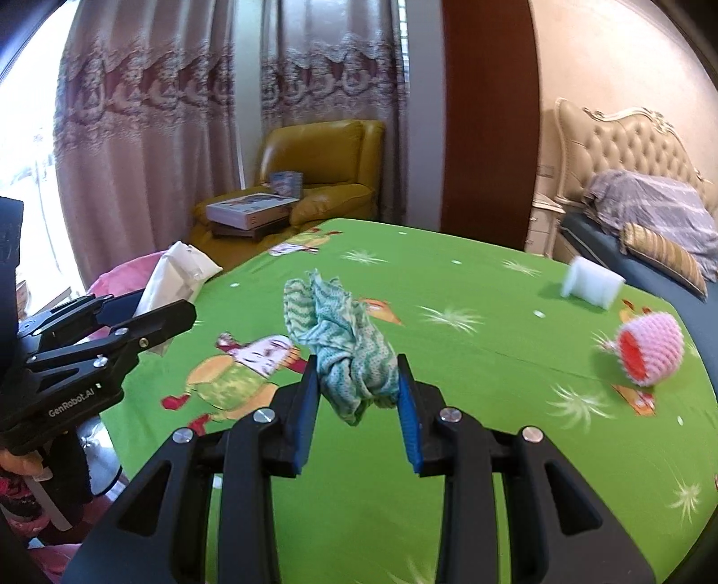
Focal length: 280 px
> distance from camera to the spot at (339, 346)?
Along the camera's viewing axis, the spot at (339, 346) is 10.9 cm out.
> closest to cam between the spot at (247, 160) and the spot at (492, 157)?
Of the spot at (247, 160) and the spot at (492, 157), the one in front from the camera's view is the spot at (492, 157).
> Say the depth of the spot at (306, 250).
From the look of it, the spot at (306, 250) is 47.8 cm from the camera.
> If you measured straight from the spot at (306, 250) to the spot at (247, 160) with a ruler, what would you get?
The distance separating the spot at (306, 250) and the spot at (247, 160) is roughly 158.8 cm.
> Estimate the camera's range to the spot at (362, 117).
From the lens, the spot at (362, 117) is about 156.2 cm away.
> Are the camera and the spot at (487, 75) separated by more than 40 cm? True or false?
True
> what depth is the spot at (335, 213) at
The distance from the camera to the spot at (335, 213) comes out to 109.6 cm.
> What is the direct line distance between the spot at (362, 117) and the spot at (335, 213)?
The spot at (362, 117) and the spot at (335, 213) sit about 96.3 cm from each other.
